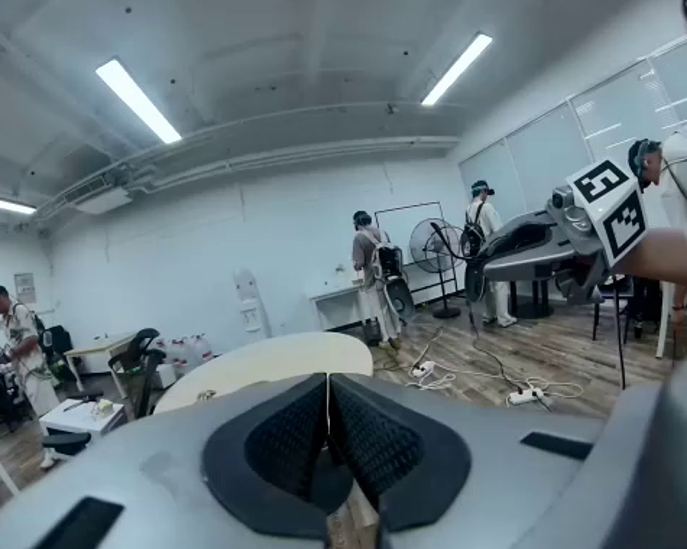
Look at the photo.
Along the viewing direction, how far away is the spot at pixel column 379, row 117 (meters)? No need to be exact. Leave out the unit.
3.2
At which pixel can you see any table, and how far away, in meters?
column 276, row 366, 1.0 m
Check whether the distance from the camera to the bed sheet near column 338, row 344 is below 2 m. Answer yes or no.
Can't see any bed sheet
The spot at pixel column 236, row 114 — depth (meters)? No need to be exact. Leave out the unit.
2.5
